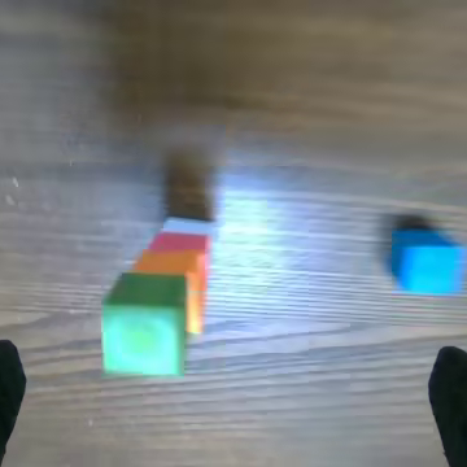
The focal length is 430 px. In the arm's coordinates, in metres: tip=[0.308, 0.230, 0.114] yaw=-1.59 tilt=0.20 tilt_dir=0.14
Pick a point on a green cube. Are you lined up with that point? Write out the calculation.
Green cube: pixel (145, 328)
Where the gripper would land: (235, 224)
Error right in the image ~ -0.024 m
Error up in the image ~ -0.002 m
Image right, in the arm's axes = (cos(yaw), sin(yaw)) = (cos(-1.59), sin(-1.59)) = (-0.019, -1.000)
Image up, in the arm's axes = (-sin(yaw), cos(yaw)) = (1.000, -0.019)
Move = error right * image right + error up * image up = -0.024 * (-0.019, -1.000) + (-0.002) * (1.000, -0.019) = (-0.002, 0.024) m
New position = tip + move = (0.308, 0.230) + (-0.002, 0.024) = (0.306, 0.254) m
Length of the move = sqrt((-0.002)**2 + 0.024**2) = 0.024 m
Lined up (within 0.02 m)? 0.024 >= 0.02, so no
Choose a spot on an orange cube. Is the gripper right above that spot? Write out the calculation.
Orange cube: pixel (167, 261)
Where the gripper would land: (235, 224)
Error right in the image ~ -0.024 m
Error up in the image ~ 0.004 m
Image right, in the arm's axes = (cos(yaw), sin(yaw)) = (cos(-1.59), sin(-1.59)) = (-0.019, -1.000)
Image up, in the arm's axes = (-sin(yaw), cos(yaw)) = (1.000, -0.019)
Move = error right * image right + error up * image up = -0.024 * (-0.019, -1.000) + 0.004 * (1.000, -0.019) = (0.004, 0.024) m
New position = tip + move = (0.308, 0.230) + (0.004, 0.024) = (0.312, 0.254) m
Length of the move = sqrt(0.004**2 + 0.024**2) = 0.024 m
Lined up (within 0.02 m)? 0.024 >= 0.02, so no
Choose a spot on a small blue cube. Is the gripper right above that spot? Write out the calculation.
Small blue cube: pixel (427, 263)
Where the gripper would land: (235, 224)
Error right in the image ~ 0.090 m
Error up in the image ~ -0.009 m
Image right, in the arm's axes = (cos(yaw), sin(yaw)) = (cos(-1.59), sin(-1.59)) = (-0.019, -1.000)
Image up, in the arm's axes = (-sin(yaw), cos(yaw)) = (1.000, -0.019)
Move = error right * image right + error up * image up = 0.090 * (-0.019, -1.000) + (-0.009) * (1.000, -0.019) = (-0.011, -0.090) m
New position = tip + move = (0.308, 0.230) + (-0.011, -0.090) = (0.297, 0.140) m
Length of the move = sqrt((-0.011)**2 + (-0.090)**2) = 0.091 m
Lined up (within 0.02 m)? 0.091 >= 0.02, so no
